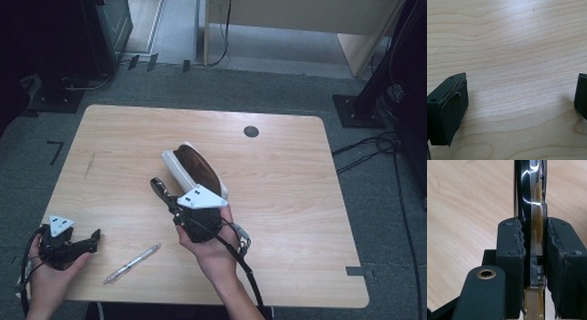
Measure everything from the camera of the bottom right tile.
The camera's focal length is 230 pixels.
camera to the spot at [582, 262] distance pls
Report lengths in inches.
3.0 in.
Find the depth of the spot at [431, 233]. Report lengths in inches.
12.1 in.
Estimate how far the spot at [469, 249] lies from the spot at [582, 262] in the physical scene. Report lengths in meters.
0.222 m.
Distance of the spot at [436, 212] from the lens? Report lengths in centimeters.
33.1 cm.
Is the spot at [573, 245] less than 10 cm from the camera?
Yes.
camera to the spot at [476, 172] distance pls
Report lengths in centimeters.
38.5 cm.
